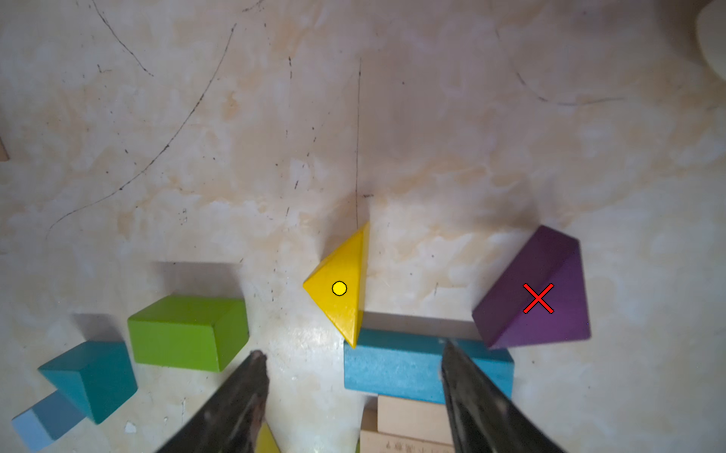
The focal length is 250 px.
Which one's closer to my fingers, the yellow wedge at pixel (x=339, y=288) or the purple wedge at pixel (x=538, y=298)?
the yellow wedge

